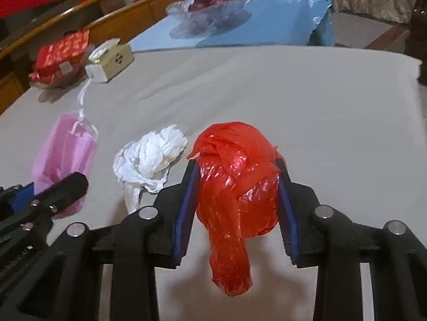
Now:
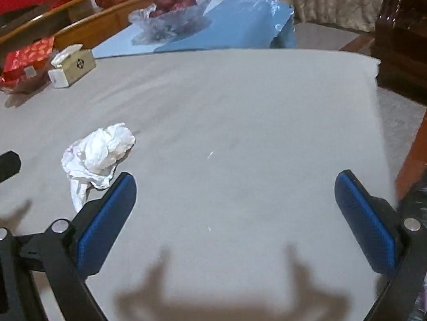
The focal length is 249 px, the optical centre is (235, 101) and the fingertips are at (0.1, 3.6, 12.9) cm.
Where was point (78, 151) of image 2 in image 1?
[130, 156]
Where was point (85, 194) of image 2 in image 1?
[138, 199]
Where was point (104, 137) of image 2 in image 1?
[158, 142]
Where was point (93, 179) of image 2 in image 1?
[147, 184]
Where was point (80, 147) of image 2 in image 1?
[132, 151]
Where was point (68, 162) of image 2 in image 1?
[119, 167]
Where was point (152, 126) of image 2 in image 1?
[203, 126]
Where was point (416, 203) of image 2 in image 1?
out of view
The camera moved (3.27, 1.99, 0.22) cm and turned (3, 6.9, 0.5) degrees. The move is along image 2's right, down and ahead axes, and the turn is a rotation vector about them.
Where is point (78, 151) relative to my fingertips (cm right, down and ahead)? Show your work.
Match in image 1: (130, 156)
Lens distortion: too large to triangulate
Estimated depth ≈ 24.2 cm
Right of the camera ≈ -18.2 cm
Down from the camera ≈ 5.8 cm
Offset = (right, down, depth) - fingertips = (-18.2, 5.8, 24.2) - (0.1, 3.6, 12.9) = (-18.3, 2.2, 11.3) cm
Between the fingers? no
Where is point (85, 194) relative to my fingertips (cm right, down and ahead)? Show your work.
Match in image 1: (138, 199)
Lens distortion: too large to triangulate
Estimated depth ≈ 23.8 cm
Right of the camera ≈ -17.5 cm
Down from the camera ≈ 10.9 cm
Offset = (right, down, depth) - fingertips = (-17.5, 10.9, 23.8) - (0.1, 3.6, 12.9) = (-17.6, 7.3, 10.9) cm
Between the fingers? no
